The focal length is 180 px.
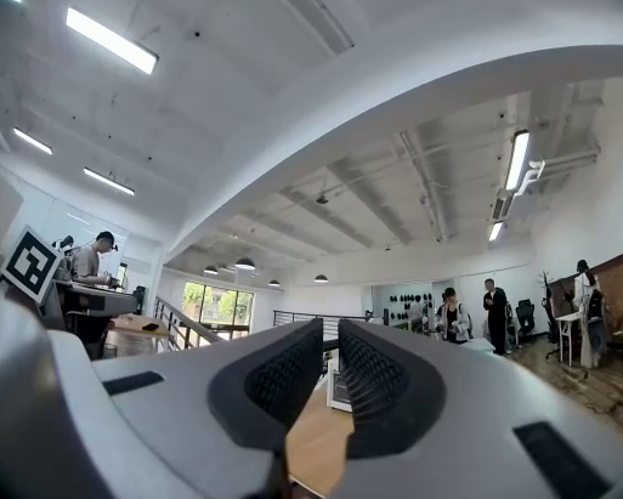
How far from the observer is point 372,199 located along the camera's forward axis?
3.978 metres

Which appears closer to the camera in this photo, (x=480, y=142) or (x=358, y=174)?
(x=480, y=142)

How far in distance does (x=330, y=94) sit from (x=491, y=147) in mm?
2816

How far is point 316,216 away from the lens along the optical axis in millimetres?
4881

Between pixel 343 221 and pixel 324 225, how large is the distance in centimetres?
60.7

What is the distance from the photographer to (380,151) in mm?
2569

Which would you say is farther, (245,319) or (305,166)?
(245,319)

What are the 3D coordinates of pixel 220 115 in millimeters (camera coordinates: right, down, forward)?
(-1429, -1976, 2247)

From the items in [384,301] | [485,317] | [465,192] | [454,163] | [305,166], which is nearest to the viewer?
[305,166]

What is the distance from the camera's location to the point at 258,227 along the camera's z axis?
6.033 meters

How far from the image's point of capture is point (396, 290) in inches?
268.73

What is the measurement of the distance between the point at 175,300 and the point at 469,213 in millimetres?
10440

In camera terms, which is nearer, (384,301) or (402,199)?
(402,199)

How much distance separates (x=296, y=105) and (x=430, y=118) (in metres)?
1.112

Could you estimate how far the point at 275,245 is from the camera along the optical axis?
7226mm

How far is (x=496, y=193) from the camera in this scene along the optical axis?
269.9cm

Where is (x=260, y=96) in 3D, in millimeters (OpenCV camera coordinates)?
(-723, -1992, 1937)

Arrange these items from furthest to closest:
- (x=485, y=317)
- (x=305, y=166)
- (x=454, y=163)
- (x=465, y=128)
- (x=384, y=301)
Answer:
(x=384, y=301) → (x=485, y=317) → (x=454, y=163) → (x=465, y=128) → (x=305, y=166)

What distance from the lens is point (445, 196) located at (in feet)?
10.636

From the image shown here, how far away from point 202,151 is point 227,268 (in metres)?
5.301

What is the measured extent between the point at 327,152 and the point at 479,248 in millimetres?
6249

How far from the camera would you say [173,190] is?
168.49 inches

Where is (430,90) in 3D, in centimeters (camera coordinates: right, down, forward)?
(53.1, -72.5, 55.5)
